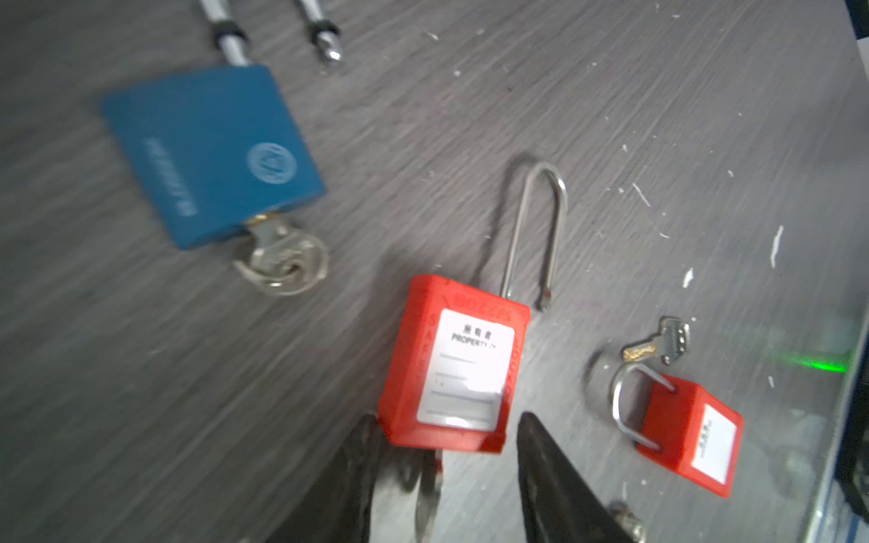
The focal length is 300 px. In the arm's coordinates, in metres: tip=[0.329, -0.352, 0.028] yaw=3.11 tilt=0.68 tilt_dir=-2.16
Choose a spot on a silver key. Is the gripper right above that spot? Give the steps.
Silver key: pixel (428, 485)
Going straight down, the gripper lands at: (443, 434)
Gap right in the picture ≈ -0.004 m
Gap up in the picture ≈ -0.015 m
Picture right, in the arm's axes = (cos(yaw), sin(yaw)) = (cos(3.11), sin(3.11)) = (-1.000, 0.032)
Picture up, in the arm's axes = (-sin(yaw), cos(yaw)) = (-0.032, -1.000)
Move = gap right × picture right + gap up × picture up = -0.004 × (-1.000, 0.032) + (-0.015) × (-0.032, -1.000) = (0.004, 0.015) m
Goal = tip + move = (0.329, -0.352) + (0.004, 0.015) = (0.333, -0.337) m
Length of the move = √(0.004² + 0.015²) = 0.016 m
Lined up (within 0.02 m)? 0.016 < 0.02, so yes
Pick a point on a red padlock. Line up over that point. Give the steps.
Red padlock: pixel (453, 372)
Going straight down, the gripper lands at: (443, 434)
Gap right in the picture ≈ 0.000 m
Gap up in the picture ≈ 0.019 m
Picture right, in the arm's axes = (cos(yaw), sin(yaw)) = (cos(3.11), sin(3.11)) = (-1.000, 0.032)
Picture up, in the arm's axes = (-sin(yaw), cos(yaw)) = (-0.032, -1.000)
Move = gap right × picture right + gap up × picture up = 0.000 × (-1.000, 0.032) + 0.019 × (-0.032, -1.000) = (-0.001, -0.019) m
Goal = tip + move = (0.329, -0.352) + (-0.001, -0.019) = (0.328, -0.371) m
Length of the move = √((-0.001)² + (-0.019)²) = 0.019 m
Lined up before moving (within 0.02 m)? 0.019 < 0.02, so yes
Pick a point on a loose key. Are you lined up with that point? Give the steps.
Loose key: pixel (668, 340)
Going straight down, the gripper lands at: (443, 434)
Gap right in the picture ≈ 0.139 m
Gap up in the picture ≈ 0.015 m
Picture right, in the arm's axes = (cos(yaw), sin(yaw)) = (cos(3.11), sin(3.11)) = (-1.000, 0.032)
Picture up, in the arm's axes = (-sin(yaw), cos(yaw)) = (-0.032, -1.000)
Move = gap right × picture right + gap up × picture up = 0.139 × (-1.000, 0.032) + 0.015 × (-0.032, -1.000) = (-0.139, -0.011) m
Goal = tip + move = (0.329, -0.352) + (-0.139, -0.011) = (0.190, -0.363) m
Length of the move = √((-0.139)² + (-0.011)²) = 0.139 m
Lined up (within 0.02 m)? 0.139 ≥ 0.02, so no
